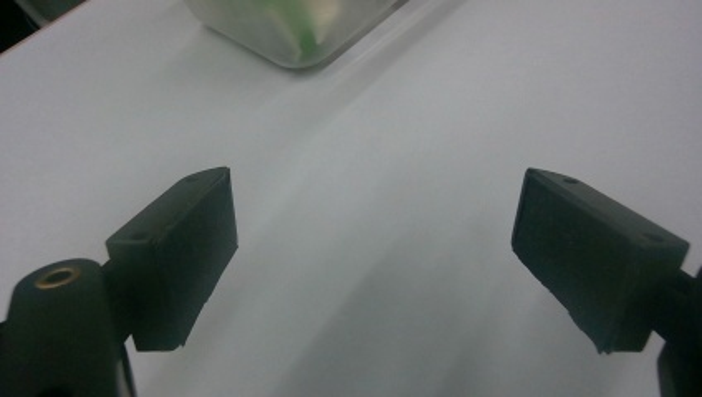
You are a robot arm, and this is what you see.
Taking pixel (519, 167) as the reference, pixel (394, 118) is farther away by 2.9 cm.
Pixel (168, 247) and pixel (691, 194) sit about 17.0 cm from each other.
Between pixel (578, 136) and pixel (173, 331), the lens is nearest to pixel (173, 331).
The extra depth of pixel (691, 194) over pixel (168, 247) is 5.9 cm.
